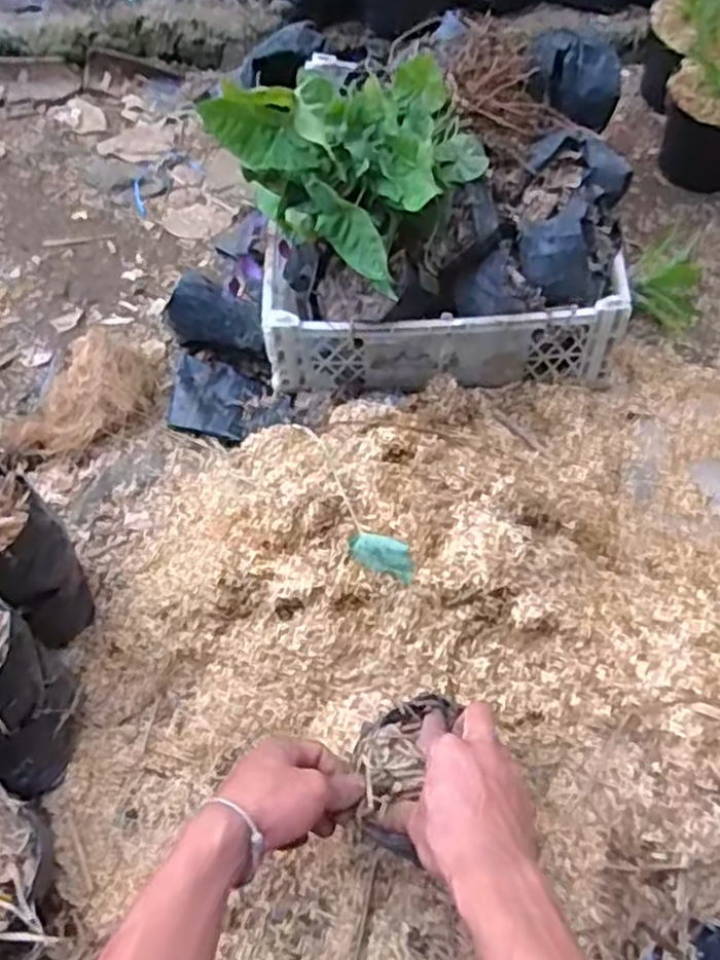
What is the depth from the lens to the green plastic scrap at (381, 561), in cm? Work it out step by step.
Edges: (348, 542), (414, 568)
True span parallel to the image plane ≈ 6.3 cm
Apparent span = √((414 − 348)² + (568 − 542)²) = 71 px
Focal length ≈ 760 px
Depth = focal length × true span / apparent span = 760 × 6.3 / 71 = 67.4 cm
